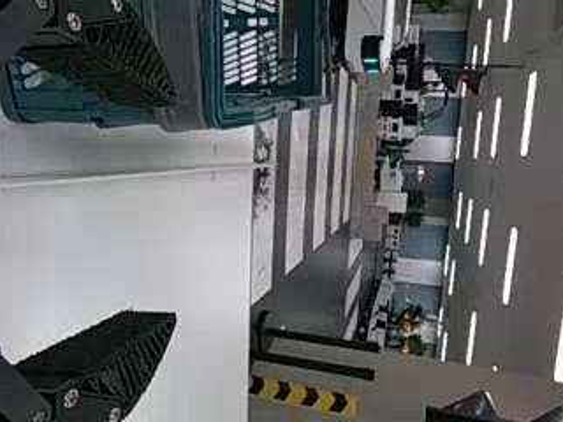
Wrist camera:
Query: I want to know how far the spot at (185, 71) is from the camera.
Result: 0.235 m
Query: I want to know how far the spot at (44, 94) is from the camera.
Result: 0.278 m
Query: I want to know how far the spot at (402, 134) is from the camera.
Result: 9.191 m
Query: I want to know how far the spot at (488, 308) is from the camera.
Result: 6.903 m
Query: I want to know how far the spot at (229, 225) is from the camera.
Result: 0.621 m
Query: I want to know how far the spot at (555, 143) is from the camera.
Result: 4.378 m
